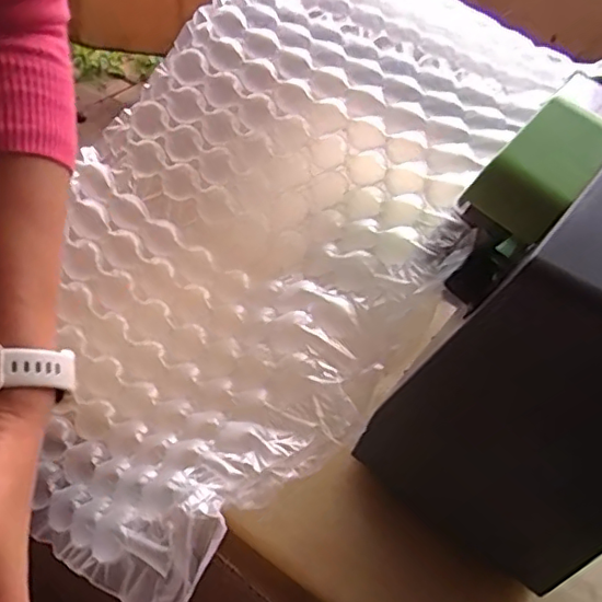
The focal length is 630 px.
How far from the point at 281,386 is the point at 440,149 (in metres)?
0.24

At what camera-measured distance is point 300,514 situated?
503mm

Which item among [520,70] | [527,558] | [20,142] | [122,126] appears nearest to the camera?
[20,142]

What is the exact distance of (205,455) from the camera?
36.2cm

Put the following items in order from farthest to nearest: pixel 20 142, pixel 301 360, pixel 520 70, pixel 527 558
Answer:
pixel 520 70, pixel 527 558, pixel 301 360, pixel 20 142

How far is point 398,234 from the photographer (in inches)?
18.38

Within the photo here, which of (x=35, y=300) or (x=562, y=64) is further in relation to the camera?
(x=562, y=64)

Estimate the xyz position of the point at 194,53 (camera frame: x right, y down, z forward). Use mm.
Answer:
(-96, -220, 545)

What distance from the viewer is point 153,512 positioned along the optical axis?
1.097 ft

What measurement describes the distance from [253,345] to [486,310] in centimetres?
15.3

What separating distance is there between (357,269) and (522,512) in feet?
0.65

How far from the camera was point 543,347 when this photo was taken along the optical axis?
15.57 inches

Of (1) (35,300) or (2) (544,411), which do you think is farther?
(2) (544,411)

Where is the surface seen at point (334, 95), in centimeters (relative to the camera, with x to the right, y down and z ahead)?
(2.6, -17.7, 54.9)

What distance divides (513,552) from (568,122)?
0.30m

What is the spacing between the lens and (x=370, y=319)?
0.44 m

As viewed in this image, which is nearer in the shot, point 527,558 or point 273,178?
point 527,558

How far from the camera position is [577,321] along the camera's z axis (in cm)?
37.4

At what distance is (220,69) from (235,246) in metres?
0.16

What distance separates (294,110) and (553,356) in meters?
0.29

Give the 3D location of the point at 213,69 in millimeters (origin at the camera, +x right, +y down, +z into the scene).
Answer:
(-78, -204, 545)

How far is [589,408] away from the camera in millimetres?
393

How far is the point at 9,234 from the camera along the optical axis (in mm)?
257
